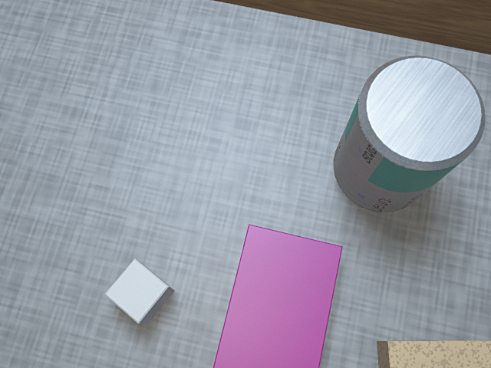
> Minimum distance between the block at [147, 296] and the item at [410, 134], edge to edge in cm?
14.7
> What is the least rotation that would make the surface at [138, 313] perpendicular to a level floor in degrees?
89
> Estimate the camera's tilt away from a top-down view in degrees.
17
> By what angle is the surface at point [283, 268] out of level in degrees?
0
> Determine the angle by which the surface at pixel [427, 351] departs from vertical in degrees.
90
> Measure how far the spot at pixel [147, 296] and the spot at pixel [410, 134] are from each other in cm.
19.9
